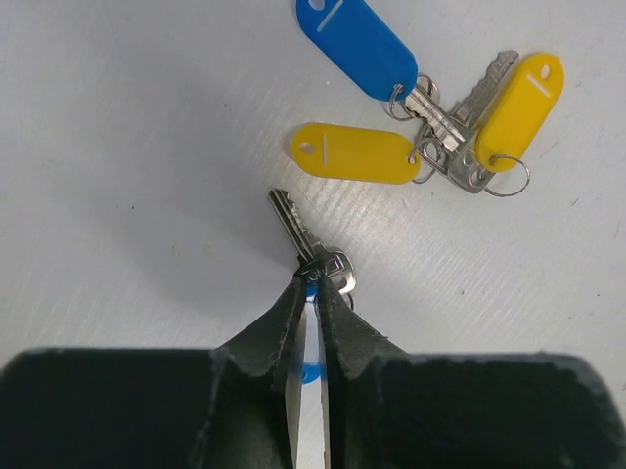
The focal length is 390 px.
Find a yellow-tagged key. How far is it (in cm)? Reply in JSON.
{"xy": [529, 98], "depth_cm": 14.7}
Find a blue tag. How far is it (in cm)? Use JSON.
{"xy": [344, 28], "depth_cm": 12.4}
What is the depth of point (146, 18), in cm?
12.2
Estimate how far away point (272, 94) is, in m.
0.135
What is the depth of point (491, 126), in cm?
14.6
